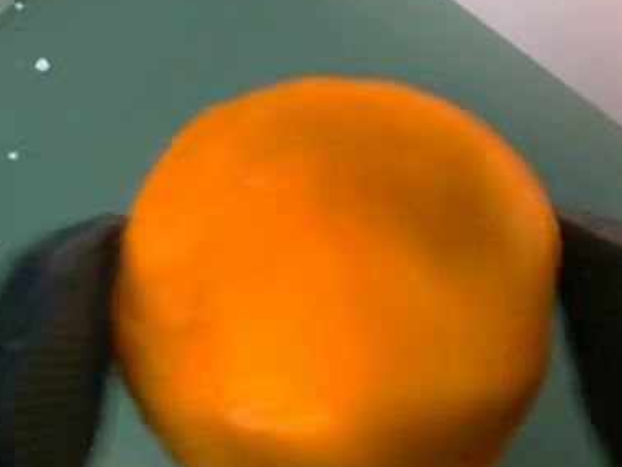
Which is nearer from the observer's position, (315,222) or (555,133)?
(315,222)

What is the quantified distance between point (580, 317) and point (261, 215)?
4.4 cm

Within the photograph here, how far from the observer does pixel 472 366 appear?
74 mm

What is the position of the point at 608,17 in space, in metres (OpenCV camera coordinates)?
(0.080, -0.059, 0.175)

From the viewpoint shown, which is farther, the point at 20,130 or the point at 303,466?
the point at 20,130

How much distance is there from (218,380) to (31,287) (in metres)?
0.023

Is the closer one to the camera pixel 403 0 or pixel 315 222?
pixel 315 222

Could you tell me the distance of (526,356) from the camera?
0.077 m

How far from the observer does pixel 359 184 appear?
0.083 metres

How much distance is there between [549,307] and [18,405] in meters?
0.061

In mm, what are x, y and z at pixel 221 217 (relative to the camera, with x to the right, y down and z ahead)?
(-12, -2, 83)

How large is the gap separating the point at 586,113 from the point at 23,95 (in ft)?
0.473

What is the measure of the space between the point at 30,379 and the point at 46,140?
11.2 centimetres

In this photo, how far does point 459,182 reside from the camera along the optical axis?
0.083 metres

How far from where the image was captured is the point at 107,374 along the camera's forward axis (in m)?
0.083

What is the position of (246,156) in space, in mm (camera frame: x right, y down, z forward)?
(-9, -10, 86)

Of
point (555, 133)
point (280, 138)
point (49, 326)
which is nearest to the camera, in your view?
point (49, 326)

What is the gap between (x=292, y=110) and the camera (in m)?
0.089

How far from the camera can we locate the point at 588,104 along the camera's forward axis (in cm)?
16.1

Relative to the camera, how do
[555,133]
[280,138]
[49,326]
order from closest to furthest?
[49,326], [280,138], [555,133]

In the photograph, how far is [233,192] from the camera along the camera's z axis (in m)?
0.084

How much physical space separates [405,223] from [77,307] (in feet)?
0.132

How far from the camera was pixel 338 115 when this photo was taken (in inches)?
3.46
